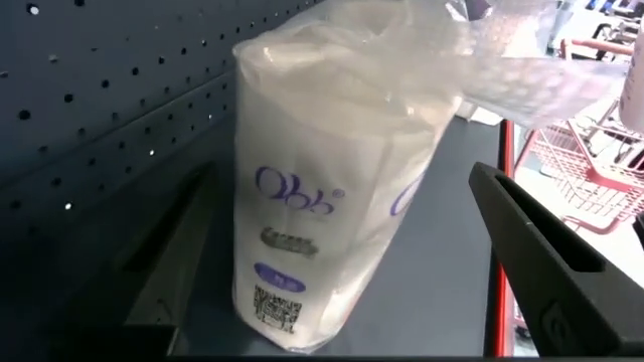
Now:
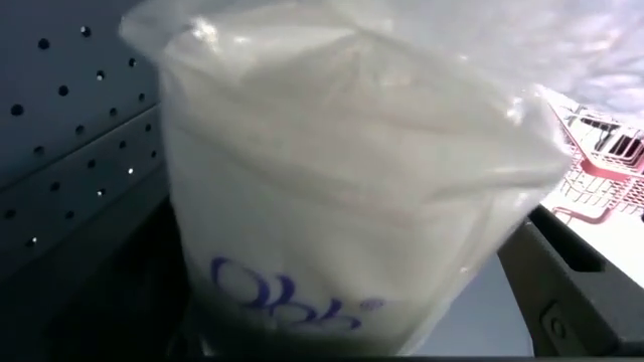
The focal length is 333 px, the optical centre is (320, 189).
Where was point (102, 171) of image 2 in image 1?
[153, 137]
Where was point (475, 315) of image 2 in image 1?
[444, 277]
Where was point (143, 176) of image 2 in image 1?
[184, 145]
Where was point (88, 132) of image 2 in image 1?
[148, 104]
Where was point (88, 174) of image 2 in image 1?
[144, 138]
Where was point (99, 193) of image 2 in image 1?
[151, 152]
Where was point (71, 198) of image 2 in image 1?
[131, 156]
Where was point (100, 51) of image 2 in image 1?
[162, 42]
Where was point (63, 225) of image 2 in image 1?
[124, 176]
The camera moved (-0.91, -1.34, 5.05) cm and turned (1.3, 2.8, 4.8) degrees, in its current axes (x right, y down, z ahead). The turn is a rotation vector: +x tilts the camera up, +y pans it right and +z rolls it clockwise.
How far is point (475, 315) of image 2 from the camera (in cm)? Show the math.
Same point in image 1: (444, 277)
Lens distortion: small
Without the rotation = (444, 277) rotated by (-1.3, -2.8, -4.8) degrees = (434, 274)
Shift in x = 434 − 475 = -41 px
Pixels from centre = 434 − 320 = 114 px
Depth = (focal length × move right − pixels from centre × move ahead) / shift = (333 × (-0.91) − 114 × 5.05) / (-41) = (-303.03 − 575.7) / (-41) = -878.73 / (-41) = 21.4 cm
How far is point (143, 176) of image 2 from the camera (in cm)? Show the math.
Same point in image 1: (184, 145)
Lens distortion: small
Without the rotation = (184, 145) rotated by (-1.3, -2.8, -4.8) degrees = (162, 164)
Shift in x = 162 − 143 = 19 px
Pixels from centre = 162 − 320 = -158 px
Depth = (focal length × move right − pixels from centre × move ahead) / shift = (333 × (-0.91) − (-158) × 5.05) / 19 = (-303.03 − (-797.9)) / 19 = 494.87 / 19 = 26.0 cm
